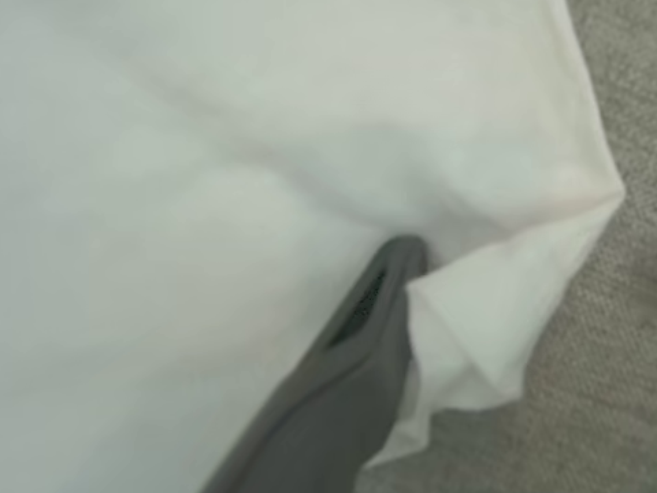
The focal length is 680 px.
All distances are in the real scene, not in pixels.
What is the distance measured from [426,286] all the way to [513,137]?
2.3 centimetres

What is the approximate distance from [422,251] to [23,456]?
6.4 centimetres

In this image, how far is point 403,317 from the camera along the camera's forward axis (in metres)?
0.09

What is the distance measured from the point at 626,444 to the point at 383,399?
0.04 meters

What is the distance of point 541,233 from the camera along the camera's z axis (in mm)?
86

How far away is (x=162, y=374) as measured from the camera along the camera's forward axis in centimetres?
10.8

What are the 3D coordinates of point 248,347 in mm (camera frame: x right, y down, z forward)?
(-11, 14, 104)

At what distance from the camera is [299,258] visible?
101mm

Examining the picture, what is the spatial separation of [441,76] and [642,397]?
5.2 centimetres

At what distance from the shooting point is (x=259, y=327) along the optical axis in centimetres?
10.3

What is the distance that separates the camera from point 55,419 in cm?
11.1

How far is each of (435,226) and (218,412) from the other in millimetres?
41

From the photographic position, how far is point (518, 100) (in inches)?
3.32

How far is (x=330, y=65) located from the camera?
0.09m

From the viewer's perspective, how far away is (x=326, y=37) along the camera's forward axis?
91mm

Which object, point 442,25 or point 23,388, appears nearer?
point 442,25

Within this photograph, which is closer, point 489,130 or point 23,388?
point 489,130

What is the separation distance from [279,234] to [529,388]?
0.04 meters

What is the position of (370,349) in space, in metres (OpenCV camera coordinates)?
(0.005, 0.012, 0.084)

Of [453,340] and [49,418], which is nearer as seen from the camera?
[453,340]

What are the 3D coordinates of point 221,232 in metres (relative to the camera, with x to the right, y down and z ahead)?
(-0.014, -0.002, 0.102)
